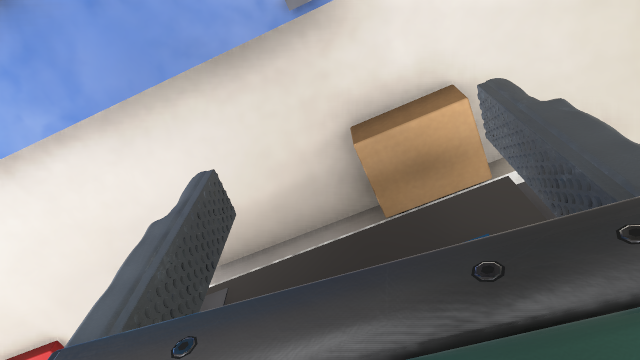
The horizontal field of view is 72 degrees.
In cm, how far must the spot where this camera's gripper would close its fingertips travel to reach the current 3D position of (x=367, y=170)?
20.1

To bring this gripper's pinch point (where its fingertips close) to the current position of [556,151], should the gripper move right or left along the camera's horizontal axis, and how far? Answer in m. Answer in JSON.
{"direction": "right", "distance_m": 0.047}

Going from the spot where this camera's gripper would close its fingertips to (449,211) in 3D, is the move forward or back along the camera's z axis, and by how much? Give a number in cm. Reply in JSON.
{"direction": "forward", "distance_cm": 9.0}

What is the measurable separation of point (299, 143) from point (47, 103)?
0.218 meters

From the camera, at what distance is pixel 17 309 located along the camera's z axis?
510 mm

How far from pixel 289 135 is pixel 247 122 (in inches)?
1.60

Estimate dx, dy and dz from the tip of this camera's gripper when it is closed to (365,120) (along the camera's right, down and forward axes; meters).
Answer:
(0.031, -0.044, 0.226)

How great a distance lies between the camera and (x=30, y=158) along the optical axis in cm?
42.5

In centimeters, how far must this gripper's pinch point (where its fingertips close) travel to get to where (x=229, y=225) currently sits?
5.8

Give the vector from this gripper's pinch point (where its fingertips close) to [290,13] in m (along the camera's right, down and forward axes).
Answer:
(-0.027, -0.074, 0.042)

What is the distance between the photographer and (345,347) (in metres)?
0.062

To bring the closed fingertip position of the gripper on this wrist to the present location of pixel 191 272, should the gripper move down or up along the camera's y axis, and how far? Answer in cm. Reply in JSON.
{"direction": "down", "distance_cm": 4.1}

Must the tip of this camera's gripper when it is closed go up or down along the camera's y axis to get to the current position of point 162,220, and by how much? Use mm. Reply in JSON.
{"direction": "down", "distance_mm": 25}

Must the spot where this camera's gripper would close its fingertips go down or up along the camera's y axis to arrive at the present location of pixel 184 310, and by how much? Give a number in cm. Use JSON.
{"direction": "down", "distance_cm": 5.0}

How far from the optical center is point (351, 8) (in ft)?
1.205

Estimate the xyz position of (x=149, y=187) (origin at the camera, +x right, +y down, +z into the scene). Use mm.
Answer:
(-169, 7, 440)

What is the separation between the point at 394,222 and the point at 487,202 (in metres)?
0.059

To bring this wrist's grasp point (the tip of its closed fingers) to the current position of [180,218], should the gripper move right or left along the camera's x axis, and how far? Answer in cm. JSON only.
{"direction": "left", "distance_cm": 6.0}

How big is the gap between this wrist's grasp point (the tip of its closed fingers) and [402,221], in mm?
117

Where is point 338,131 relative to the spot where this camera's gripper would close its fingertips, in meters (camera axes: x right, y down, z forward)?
(0.006, -0.035, 0.230)
